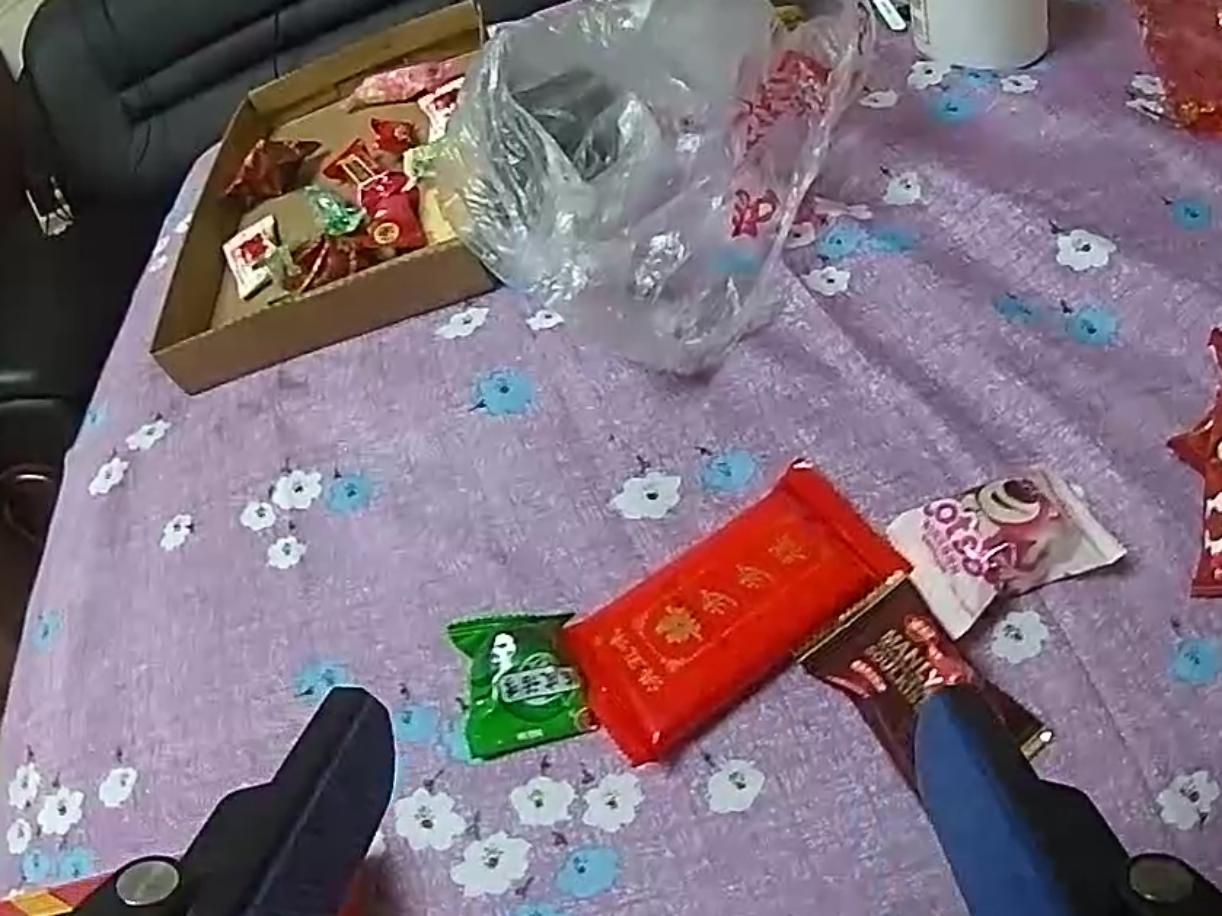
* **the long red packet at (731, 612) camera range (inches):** 11.5
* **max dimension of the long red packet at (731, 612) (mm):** 116
